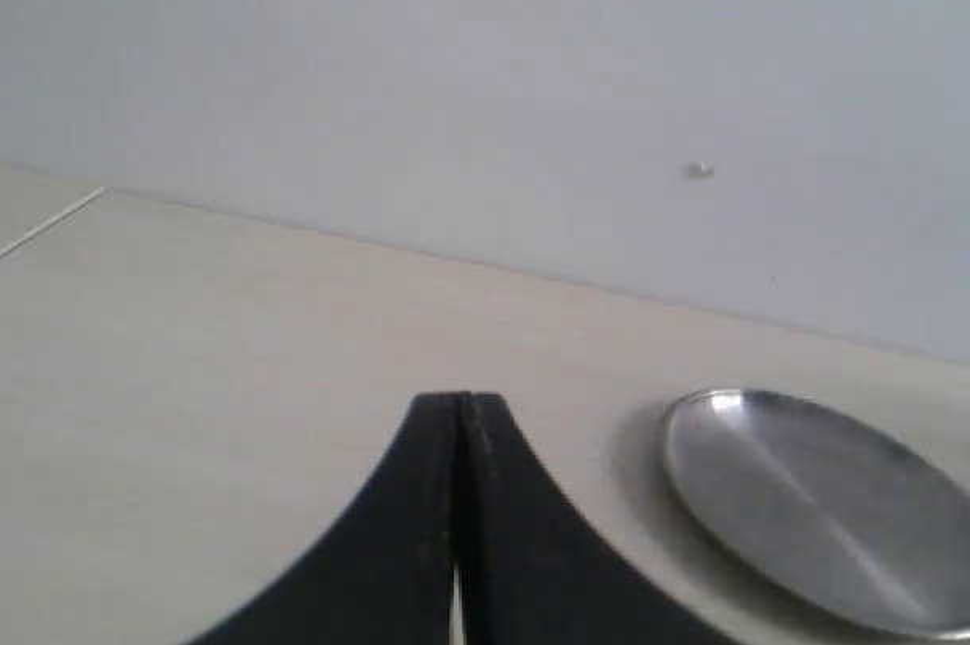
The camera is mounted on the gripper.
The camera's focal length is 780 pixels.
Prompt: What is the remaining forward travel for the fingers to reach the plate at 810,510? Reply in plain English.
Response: To be level with the plate at 810,510, the gripper must still advance 11.4 inches.

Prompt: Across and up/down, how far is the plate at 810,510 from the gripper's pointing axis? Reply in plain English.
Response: The sideways and vertical offset from the gripper's axis to the plate at 810,510 is 8.3 inches right and 9.7 inches down.

